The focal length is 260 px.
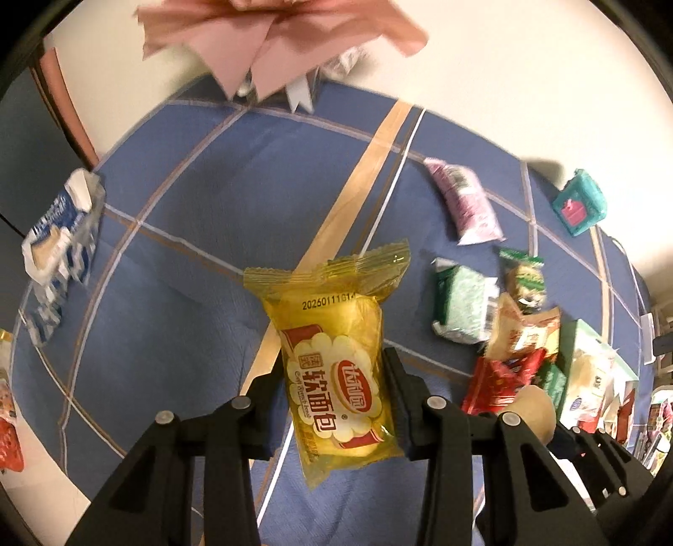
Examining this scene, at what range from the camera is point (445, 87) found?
0.947 feet

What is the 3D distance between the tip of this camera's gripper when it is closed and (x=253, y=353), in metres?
0.087

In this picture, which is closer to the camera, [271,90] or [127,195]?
[271,90]

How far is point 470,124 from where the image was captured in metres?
0.324

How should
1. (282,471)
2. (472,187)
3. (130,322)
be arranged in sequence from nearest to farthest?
(282,471) < (130,322) < (472,187)

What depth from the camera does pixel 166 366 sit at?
176 mm

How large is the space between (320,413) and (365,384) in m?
0.020

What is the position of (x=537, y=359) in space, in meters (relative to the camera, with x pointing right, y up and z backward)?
(0.171, -0.060, -0.164)

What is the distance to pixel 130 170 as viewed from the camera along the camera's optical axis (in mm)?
243

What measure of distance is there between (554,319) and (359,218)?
22.2 cm

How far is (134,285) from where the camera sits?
0.195 m

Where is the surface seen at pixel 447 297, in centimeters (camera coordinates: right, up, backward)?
(9.1, -0.8, -19.6)

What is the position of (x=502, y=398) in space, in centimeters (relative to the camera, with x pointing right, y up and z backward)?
(12.6, -8.3, -15.3)

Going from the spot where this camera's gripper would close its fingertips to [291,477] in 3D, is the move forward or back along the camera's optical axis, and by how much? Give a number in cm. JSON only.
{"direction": "forward", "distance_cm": 2.7}

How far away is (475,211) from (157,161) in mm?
383

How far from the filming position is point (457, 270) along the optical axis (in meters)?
0.203

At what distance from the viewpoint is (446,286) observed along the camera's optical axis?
0.671 feet

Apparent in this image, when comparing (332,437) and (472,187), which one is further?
(472,187)

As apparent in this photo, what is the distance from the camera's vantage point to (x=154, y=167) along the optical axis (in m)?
0.246

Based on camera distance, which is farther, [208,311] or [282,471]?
[208,311]

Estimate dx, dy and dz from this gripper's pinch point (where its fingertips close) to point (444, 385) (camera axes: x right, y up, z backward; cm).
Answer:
(9.2, -4.7, -6.3)

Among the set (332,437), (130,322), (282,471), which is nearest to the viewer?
(332,437)

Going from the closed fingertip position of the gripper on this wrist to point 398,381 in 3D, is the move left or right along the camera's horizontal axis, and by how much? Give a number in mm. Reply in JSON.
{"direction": "right", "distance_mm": 24}

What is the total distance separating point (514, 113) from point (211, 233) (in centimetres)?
46.6

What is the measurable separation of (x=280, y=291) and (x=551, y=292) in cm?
31.9

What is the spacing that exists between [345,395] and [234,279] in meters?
0.157

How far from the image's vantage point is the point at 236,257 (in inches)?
8.44
